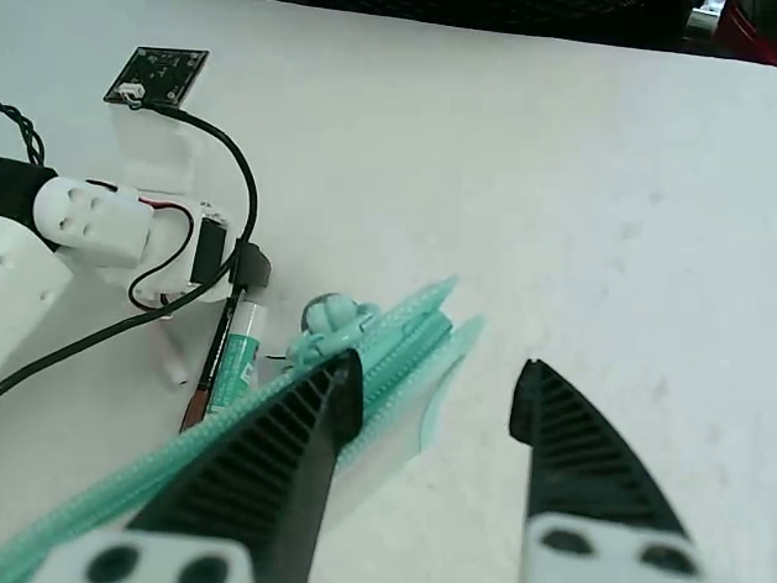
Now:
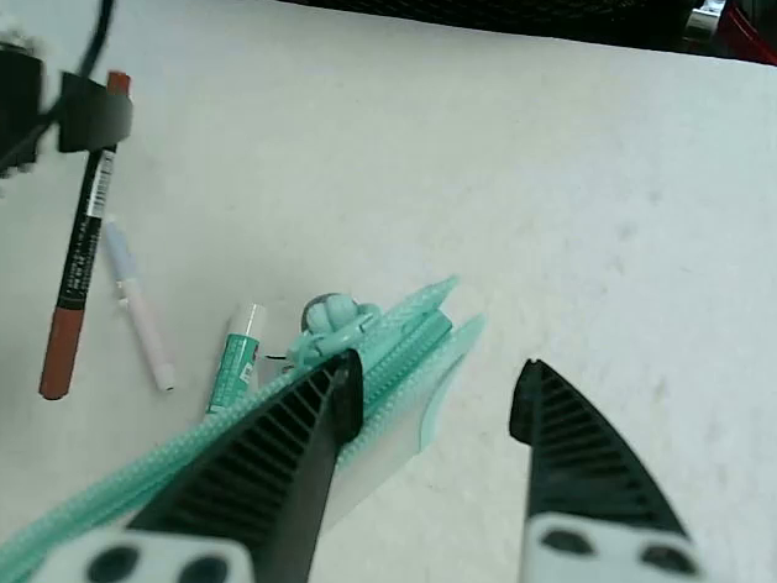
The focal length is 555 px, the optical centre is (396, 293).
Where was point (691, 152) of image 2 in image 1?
[691, 153]
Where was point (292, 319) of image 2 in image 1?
[292, 319]
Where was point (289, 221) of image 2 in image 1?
[290, 222]
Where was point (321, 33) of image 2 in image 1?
[323, 34]
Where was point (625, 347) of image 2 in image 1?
[625, 348]
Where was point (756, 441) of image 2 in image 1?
[756, 442]
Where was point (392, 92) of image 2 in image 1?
[393, 92]
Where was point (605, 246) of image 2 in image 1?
[606, 247]
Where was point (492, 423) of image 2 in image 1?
[492, 423]
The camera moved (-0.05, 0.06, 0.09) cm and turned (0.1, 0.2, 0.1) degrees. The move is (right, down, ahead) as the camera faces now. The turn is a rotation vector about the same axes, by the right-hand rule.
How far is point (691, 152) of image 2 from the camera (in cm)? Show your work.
In image 1: (691, 153)
Lens distortion: small
Corrected for the turn = (691, 153) rotated by (-0.1, -0.2, -0.1) degrees = (688, 154)
Shift in x = 688 - 691 = -3 px, too small to triangulate
Estimated depth ≈ 30.9 cm
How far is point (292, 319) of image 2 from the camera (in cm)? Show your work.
In image 1: (292, 319)
Lens distortion: small
Corrected for the turn = (292, 319) rotated by (-0.1, -0.2, -0.1) degrees = (290, 320)
Shift in x = 290 - 292 = -2 px, too small to triangulate
Estimated depth ≈ 30.1 cm
